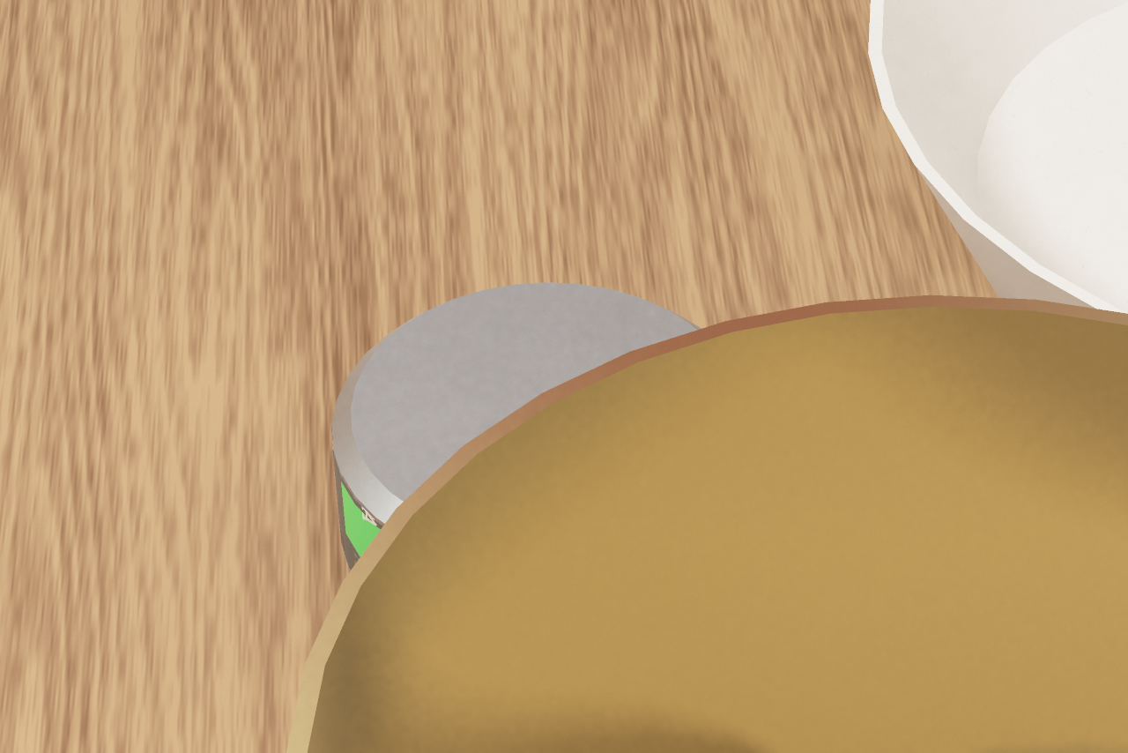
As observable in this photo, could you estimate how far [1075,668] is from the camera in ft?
1.841

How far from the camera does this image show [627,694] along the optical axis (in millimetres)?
551

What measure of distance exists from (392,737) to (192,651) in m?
0.132

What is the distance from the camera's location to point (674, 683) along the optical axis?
1.825ft

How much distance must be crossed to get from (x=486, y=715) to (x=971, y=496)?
3.65 inches

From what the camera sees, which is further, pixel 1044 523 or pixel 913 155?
pixel 913 155

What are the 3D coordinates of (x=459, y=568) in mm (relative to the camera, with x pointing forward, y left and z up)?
(498, 17, -31)

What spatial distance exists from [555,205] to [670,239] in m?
0.029

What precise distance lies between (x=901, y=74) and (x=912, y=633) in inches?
7.00

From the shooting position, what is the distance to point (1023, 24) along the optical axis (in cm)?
75.6

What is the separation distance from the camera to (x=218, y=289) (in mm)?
704

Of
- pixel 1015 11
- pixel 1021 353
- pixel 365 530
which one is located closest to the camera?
pixel 1021 353

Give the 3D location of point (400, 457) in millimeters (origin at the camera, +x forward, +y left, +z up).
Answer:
(608, 32, -16)

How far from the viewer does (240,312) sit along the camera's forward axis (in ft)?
2.288

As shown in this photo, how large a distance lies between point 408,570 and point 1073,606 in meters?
0.134

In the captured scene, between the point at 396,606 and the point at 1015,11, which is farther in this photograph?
the point at 1015,11

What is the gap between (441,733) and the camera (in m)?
0.513

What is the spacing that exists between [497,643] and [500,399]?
0.360ft

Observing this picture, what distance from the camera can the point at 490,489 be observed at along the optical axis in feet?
1.630

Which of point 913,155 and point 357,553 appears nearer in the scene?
point 357,553

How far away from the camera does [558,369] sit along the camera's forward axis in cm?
62.7

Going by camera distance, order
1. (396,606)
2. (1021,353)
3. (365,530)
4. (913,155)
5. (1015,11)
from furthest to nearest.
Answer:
(1015,11), (913,155), (365,530), (1021,353), (396,606)

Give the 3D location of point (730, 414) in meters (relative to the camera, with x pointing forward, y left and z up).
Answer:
(0.522, -0.028, -0.006)
